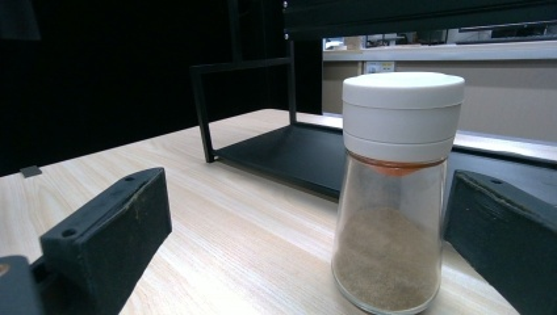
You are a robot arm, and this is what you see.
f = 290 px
Depth-wise, which is further back, the white-capped jar @ (392, 190) or the point at (514, 15)?
Answer:
The point at (514, 15)
Does the point at (107, 274) sit beyond the 0.04 m mark from the camera?
Answer:
Yep
How long would a straight line from the point at (104, 158) to the white-capped jar @ (392, 190) be?
Answer:
Roughly 0.471 m
What is the distance between the camera and the point at (250, 114)?
Answer:
Roughly 0.694 m
what depth is the point at (327, 301) at
Answer:
Roughly 0.185 m
